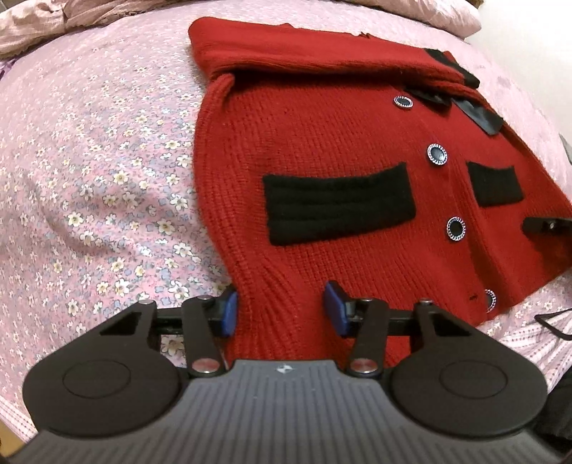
To grasp the larger @ [340, 207], the gripper must open about 4.2cm.
The distance from the smaller @ [495, 186] to the red cardigan @ [340, 150] is 18.7cm.
Between the smaller @ [495, 186] and the pink flowered bedspread @ [100, 161], the one closer to the camera is the pink flowered bedspread.
